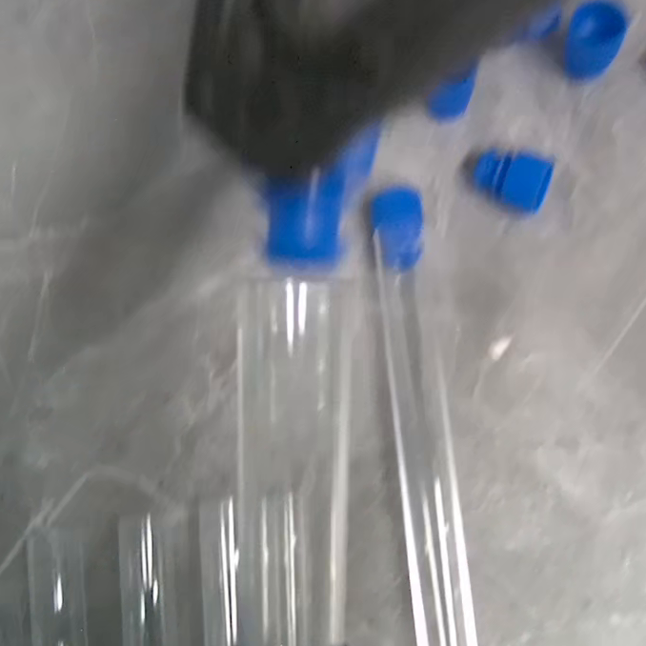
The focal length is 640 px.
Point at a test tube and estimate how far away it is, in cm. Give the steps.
Pixel: (272, 640)
Edges: (237, 584), (343, 585)
Span in the image = √((343 − 237)² + (585 − 584)²) = 106 px
Real span ≈ 3.0 cm
Distance = focal length × real span / span in the image = 640 × 3.0 / 106 = 18.1 cm
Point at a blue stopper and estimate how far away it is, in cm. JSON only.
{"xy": [595, 29], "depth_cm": 18.9}
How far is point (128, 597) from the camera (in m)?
0.19
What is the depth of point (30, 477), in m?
0.20
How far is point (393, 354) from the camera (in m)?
0.19
